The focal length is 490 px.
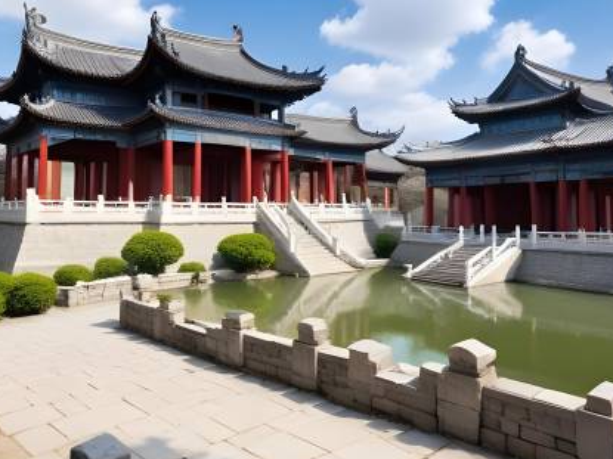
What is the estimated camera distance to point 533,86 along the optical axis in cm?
2399

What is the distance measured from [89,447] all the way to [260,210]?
62.1ft

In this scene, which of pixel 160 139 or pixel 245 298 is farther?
pixel 160 139

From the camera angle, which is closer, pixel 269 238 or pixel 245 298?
pixel 245 298

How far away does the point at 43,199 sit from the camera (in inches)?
745

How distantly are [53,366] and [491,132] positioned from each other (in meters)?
23.3

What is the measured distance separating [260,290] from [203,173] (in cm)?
1173

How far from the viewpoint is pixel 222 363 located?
25.7ft

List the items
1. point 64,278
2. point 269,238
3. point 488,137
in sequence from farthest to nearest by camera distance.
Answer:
point 488,137 → point 269,238 → point 64,278

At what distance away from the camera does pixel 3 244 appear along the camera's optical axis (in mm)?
19266

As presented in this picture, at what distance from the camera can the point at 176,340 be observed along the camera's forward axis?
8831mm

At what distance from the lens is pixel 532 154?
813 inches

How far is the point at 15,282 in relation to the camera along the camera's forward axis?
11.6m

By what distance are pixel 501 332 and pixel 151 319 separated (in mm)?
7485

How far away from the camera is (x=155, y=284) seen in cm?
1532

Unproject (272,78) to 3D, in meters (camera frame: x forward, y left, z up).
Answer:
(26.63, 1.87, 8.41)

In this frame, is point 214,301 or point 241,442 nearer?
point 241,442

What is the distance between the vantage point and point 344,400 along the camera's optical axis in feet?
20.1

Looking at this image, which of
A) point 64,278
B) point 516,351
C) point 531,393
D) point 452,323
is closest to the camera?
point 531,393

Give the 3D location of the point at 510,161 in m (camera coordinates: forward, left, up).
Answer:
(21.91, -9.25, 3.13)

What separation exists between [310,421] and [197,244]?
1527cm

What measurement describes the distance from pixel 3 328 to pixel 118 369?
4411 mm

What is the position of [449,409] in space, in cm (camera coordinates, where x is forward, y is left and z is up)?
(520, -146, -180)
